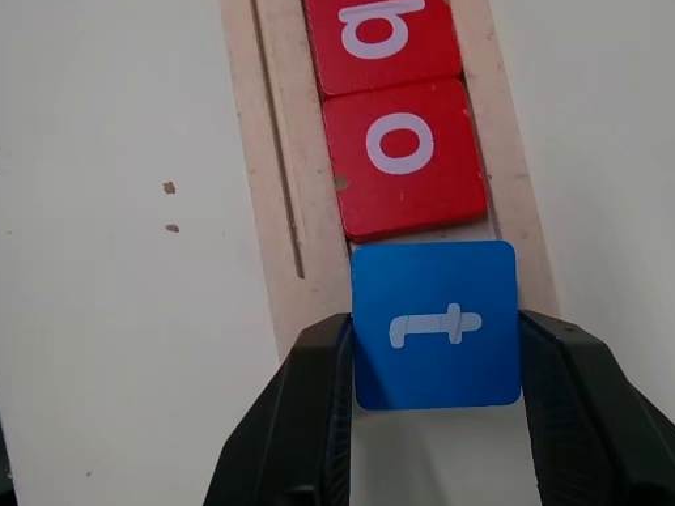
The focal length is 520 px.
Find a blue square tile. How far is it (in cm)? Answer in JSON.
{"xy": [436, 317], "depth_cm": 9.7}
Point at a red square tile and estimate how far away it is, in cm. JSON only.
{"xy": [404, 156], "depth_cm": 11.9}
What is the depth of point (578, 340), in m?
0.079
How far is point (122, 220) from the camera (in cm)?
13.1
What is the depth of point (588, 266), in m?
0.129
